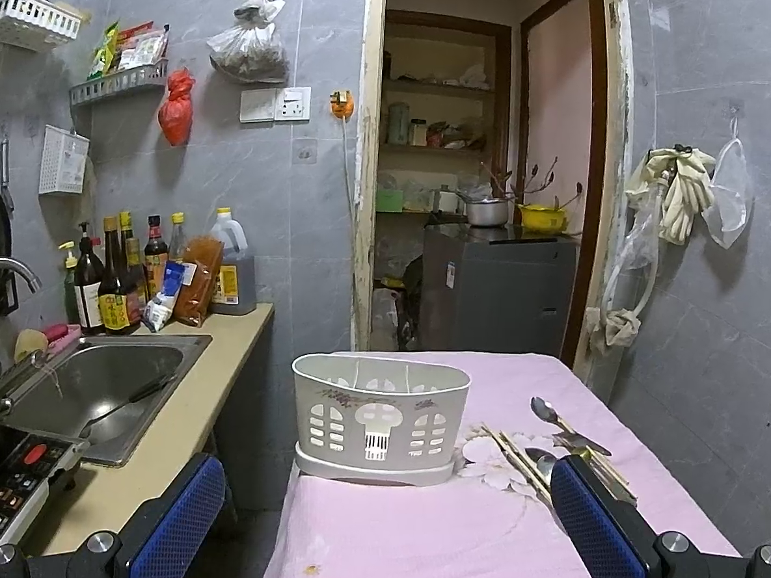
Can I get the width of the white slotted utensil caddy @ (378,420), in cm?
17.7 centimeters

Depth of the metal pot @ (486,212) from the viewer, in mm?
1632 millimeters

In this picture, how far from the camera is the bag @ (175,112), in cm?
71.7 centimeters

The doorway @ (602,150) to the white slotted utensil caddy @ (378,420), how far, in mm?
1089 millimeters

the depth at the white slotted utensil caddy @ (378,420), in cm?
40.4 centimeters

